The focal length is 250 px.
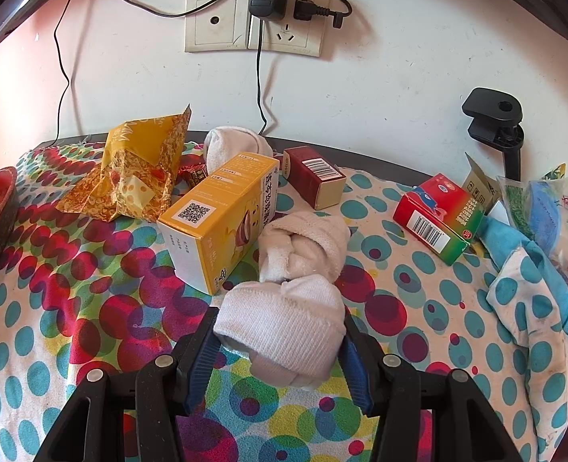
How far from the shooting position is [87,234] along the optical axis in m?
0.160

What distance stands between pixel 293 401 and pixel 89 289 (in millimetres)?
144

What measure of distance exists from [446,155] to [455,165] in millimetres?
24

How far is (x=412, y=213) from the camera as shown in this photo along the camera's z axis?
0.634ft

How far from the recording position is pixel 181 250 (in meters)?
0.119

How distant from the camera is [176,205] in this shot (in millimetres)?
122

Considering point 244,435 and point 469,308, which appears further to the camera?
point 469,308

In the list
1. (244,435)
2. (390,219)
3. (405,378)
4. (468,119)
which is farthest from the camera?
(468,119)

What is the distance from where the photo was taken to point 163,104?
29.9 centimetres

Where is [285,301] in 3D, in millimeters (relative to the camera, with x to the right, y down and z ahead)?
(1, 27, 91)

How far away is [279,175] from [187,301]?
0.511 feet

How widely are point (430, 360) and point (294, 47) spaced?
0.325 metres

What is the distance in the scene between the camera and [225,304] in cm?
9.7

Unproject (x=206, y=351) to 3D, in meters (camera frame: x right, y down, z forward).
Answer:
(-0.030, 0.046, 0.084)

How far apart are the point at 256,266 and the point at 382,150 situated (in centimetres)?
25.6

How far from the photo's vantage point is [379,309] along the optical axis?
0.145m

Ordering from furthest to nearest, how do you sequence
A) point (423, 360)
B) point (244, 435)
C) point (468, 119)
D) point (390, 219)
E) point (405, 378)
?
point (468, 119), point (390, 219), point (423, 360), point (244, 435), point (405, 378)

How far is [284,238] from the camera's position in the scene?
0.138m

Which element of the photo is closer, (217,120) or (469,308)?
(469,308)

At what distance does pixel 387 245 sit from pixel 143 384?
7.32 inches

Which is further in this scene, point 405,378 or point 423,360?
point 423,360

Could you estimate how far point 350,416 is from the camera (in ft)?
0.316

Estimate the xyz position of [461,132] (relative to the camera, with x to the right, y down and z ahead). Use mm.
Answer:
(251, -145, 263)
